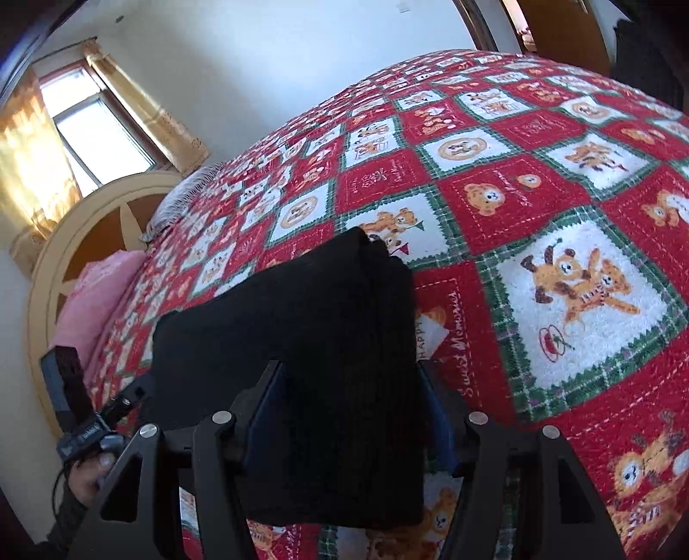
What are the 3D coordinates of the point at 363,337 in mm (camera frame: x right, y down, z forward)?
(8, 20, 124)

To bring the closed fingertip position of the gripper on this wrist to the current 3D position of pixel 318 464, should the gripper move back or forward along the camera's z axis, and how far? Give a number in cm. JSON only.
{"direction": "back", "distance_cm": 3.1}

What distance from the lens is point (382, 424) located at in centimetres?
10.0

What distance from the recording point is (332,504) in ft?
0.28

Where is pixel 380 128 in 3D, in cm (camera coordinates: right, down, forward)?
(5.1, -25.5, 34.2)

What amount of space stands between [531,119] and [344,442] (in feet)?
1.13

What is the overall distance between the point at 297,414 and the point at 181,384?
0.373 ft

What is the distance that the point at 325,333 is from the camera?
13.2cm

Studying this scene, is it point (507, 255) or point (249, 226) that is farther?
point (249, 226)

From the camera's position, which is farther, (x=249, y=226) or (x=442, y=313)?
(x=249, y=226)

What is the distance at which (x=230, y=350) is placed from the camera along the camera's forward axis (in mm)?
155

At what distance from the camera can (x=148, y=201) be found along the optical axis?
1.23m

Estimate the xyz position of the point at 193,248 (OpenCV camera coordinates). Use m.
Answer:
(-0.322, -0.101, 0.482)

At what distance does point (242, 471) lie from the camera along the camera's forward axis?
5.6 centimetres

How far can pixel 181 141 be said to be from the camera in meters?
1.40

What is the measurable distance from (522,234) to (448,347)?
80mm

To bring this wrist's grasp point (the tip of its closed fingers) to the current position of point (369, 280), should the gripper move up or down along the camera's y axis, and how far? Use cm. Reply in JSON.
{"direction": "up", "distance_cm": 4.5}

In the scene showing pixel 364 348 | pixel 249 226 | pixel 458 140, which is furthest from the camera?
pixel 249 226

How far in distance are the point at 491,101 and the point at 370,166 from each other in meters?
0.22

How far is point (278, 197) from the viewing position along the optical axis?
1.243ft

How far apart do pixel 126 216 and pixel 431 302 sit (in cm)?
167.9

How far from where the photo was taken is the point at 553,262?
0.10 metres

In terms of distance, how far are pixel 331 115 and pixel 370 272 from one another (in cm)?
69.1

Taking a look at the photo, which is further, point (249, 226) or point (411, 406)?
point (249, 226)

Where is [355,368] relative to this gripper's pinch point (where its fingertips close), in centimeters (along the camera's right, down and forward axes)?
(0.3, -0.4, -1.2)

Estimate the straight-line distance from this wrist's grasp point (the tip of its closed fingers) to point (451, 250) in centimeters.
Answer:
9.0

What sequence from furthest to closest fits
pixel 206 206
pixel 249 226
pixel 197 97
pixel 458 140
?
pixel 197 97, pixel 206 206, pixel 249 226, pixel 458 140
